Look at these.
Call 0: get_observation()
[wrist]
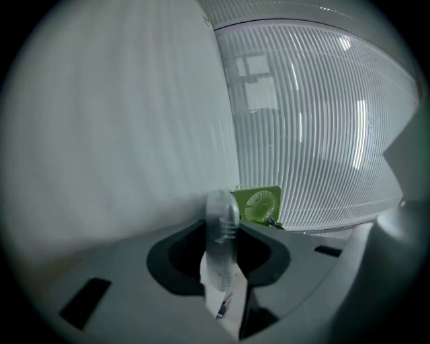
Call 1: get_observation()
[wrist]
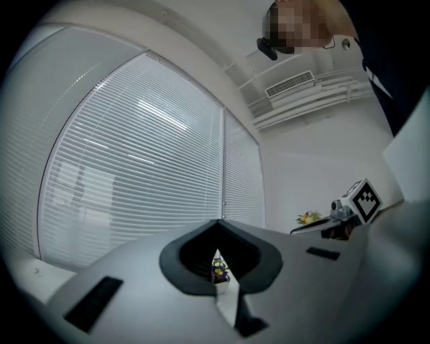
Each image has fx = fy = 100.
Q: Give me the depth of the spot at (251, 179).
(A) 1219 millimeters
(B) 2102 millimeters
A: A
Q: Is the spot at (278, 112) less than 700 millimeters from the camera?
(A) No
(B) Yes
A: A
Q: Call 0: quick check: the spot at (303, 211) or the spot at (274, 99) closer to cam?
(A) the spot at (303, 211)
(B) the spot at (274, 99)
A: B
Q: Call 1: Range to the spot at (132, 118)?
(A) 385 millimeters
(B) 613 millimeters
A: A
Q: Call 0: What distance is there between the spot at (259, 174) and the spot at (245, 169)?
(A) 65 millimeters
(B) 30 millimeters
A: A
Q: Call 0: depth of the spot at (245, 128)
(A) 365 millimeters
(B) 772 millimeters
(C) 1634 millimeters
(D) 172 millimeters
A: A
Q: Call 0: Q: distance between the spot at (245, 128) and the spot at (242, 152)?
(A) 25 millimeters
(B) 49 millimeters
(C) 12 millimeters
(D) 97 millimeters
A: D
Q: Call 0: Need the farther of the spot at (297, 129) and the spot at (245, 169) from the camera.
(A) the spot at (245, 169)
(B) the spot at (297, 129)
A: A
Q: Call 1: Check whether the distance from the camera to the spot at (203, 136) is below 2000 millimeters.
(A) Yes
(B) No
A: A
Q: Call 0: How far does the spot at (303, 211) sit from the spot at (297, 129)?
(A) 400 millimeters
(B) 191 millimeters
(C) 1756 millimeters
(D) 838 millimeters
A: A
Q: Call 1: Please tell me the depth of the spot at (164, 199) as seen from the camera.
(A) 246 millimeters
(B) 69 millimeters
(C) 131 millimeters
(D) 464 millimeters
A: D
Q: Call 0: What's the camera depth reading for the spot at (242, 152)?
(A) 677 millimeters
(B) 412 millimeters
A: B
